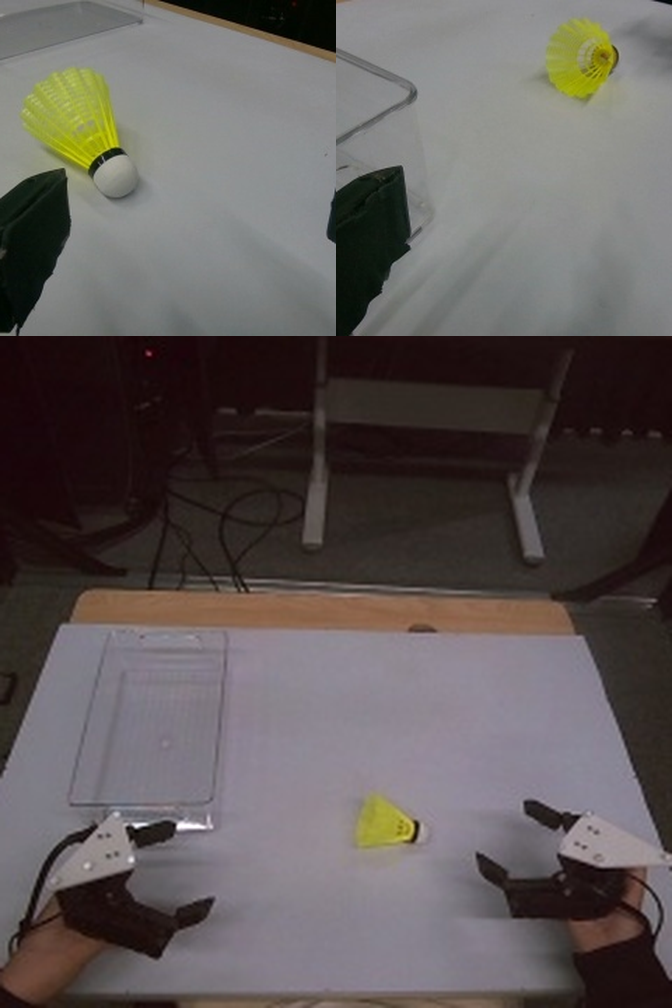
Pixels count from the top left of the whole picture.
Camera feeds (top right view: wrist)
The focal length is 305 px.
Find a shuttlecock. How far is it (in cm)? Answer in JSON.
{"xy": [580, 56], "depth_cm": 28.0}
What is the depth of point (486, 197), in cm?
18.5
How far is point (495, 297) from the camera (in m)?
0.143
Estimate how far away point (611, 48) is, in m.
0.274
